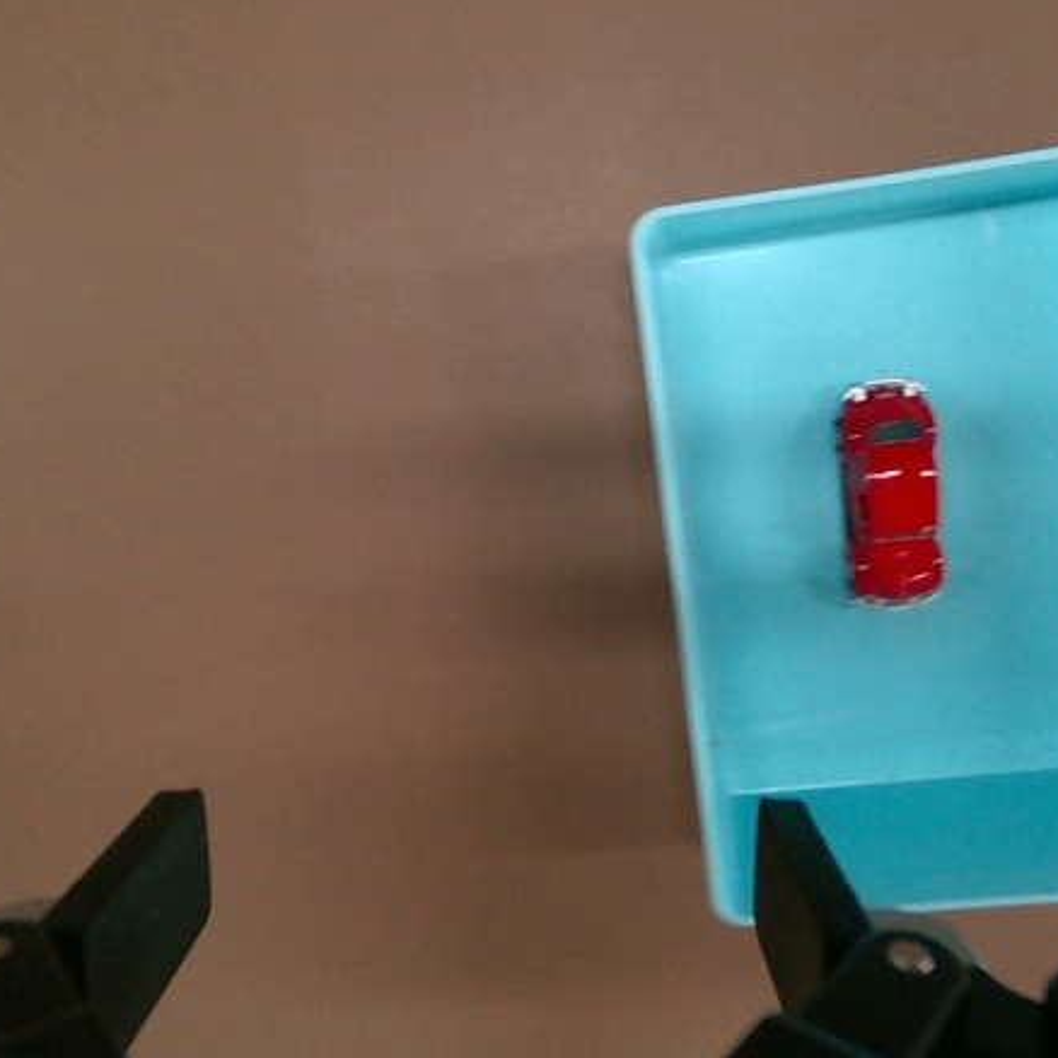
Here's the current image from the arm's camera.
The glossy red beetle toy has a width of 4 cm.
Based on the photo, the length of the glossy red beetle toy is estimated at 11 cm.
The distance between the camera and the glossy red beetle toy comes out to 45 cm.
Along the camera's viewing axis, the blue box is 50 cm out.
